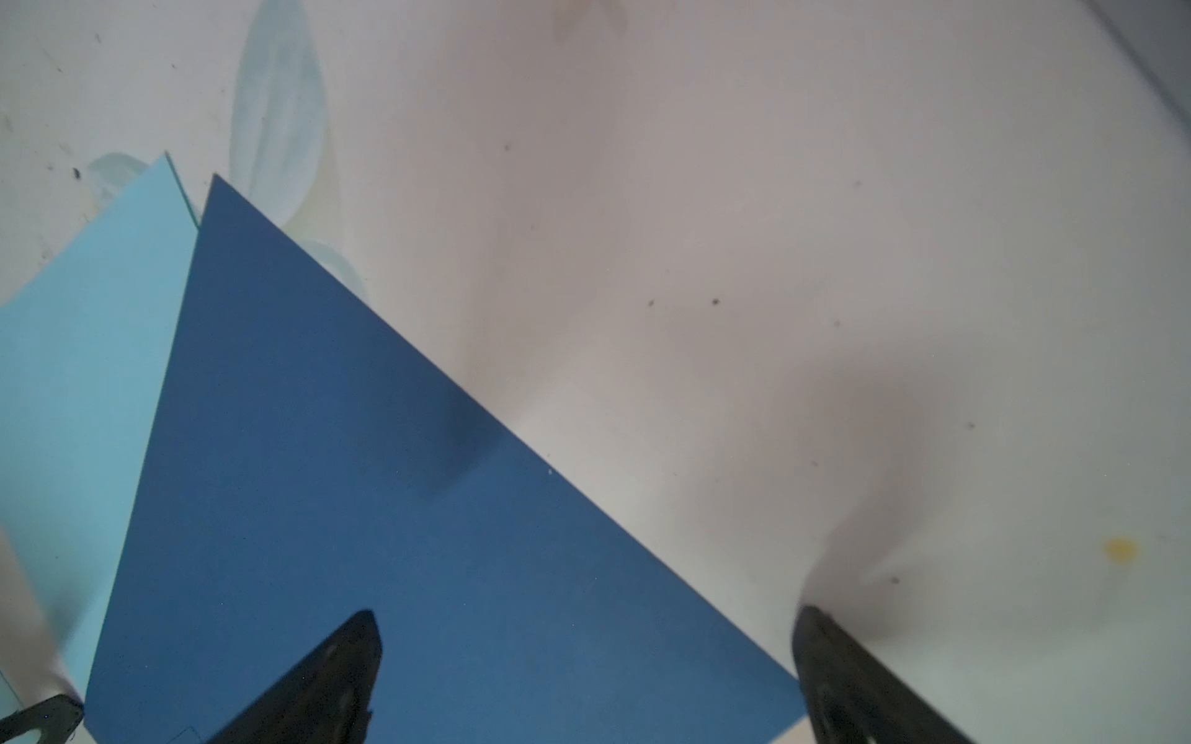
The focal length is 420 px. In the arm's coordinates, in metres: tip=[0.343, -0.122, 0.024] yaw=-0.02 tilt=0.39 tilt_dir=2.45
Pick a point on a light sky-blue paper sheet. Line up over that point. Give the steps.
Light sky-blue paper sheet: at (89, 321)
Going straight down, the gripper lands at: (610, 571)
Error right in the image ≈ -0.211 m
Error up in the image ≈ 0.057 m
Image right, in the arm's axes = (cos(yaw), sin(yaw)) = (cos(-0.02), sin(-0.02)) = (1.000, -0.020)
Image up, in the arm's axes = (-sin(yaw), cos(yaw)) = (0.020, 1.000)
Move = error right * image right + error up * image up = -0.211 * (1.000, -0.020) + 0.057 * (0.020, 1.000) = (-0.210, 0.061) m
Goal = tip + move = (0.343, -0.122) + (-0.210, 0.061) = (0.133, -0.061) m
Distance to move = sqrt((-0.210)^2 + 0.061^2) = 0.219 m
Lined up already (within 0.02 m)? 0.219 >= 0.02, so no
